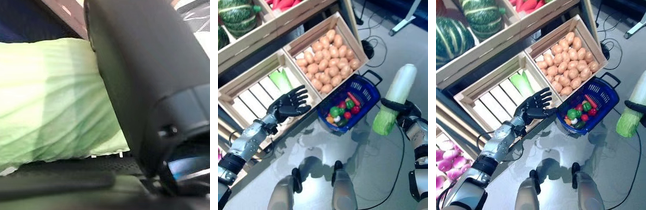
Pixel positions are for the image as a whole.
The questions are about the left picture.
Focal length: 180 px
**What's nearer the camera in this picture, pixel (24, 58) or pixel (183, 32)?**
Pixel (183, 32), it seems.

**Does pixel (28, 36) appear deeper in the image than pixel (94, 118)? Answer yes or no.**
Yes.

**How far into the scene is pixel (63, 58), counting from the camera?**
Estimated at 10 cm.

